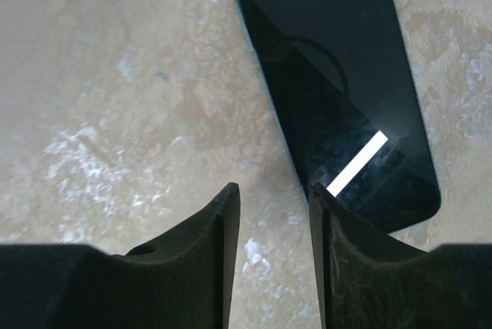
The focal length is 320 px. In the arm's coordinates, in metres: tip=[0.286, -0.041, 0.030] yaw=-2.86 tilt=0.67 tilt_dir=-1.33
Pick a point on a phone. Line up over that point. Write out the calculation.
Phone: at (321, 18)
Where the gripper would land: (273, 174)
Offset right in the image ≈ 0.022 m
Offset up in the image ≈ 0.078 m
Image right, in the arm's axes = (cos(yaw), sin(yaw)) = (cos(-2.86), sin(-2.86)) = (-0.961, -0.278)
Image up, in the arm's axes = (-sin(yaw), cos(yaw)) = (0.278, -0.961)
Move = offset right × image right + offset up × image up = 0.022 × (-0.961, -0.278) + 0.078 × (0.278, -0.961) = (0.001, -0.081) m
Goal = tip + move = (0.286, -0.041) + (0.001, -0.081) = (0.287, -0.122) m
Distance to move = √(0.001² + (-0.081)²) = 0.081 m
Already lined up (within 0.02 m)? 0.081 ≥ 0.02, so no
